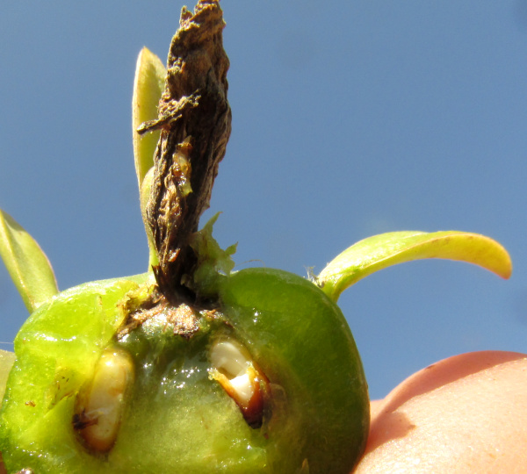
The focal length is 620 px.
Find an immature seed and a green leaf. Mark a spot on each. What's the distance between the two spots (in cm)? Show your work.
Immature seed: at (104, 401), depth ~ 2.9 cm
Green leaf: at (407, 252), depth ~ 3.6 cm
Difference across the image ~ 1.7 cm
Depth difference = 3.6 - 2.9 = 0.7 cm
Total distance = sqrt(difference across the image**2 + depth difference**2) = sqrt(1.7**2 + 0.7**2) = 1.8 cm
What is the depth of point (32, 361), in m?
0.030
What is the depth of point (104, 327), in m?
0.031
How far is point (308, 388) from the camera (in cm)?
3.1
